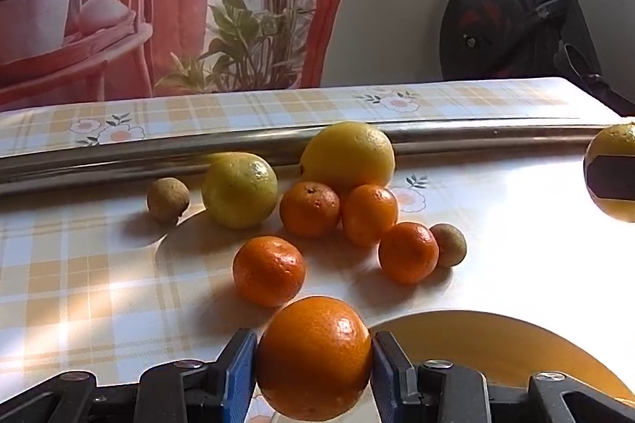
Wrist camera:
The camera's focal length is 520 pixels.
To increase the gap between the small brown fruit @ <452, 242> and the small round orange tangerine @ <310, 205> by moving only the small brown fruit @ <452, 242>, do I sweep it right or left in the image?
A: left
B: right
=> B
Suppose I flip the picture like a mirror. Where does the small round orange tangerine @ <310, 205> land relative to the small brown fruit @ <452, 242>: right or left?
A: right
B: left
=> A
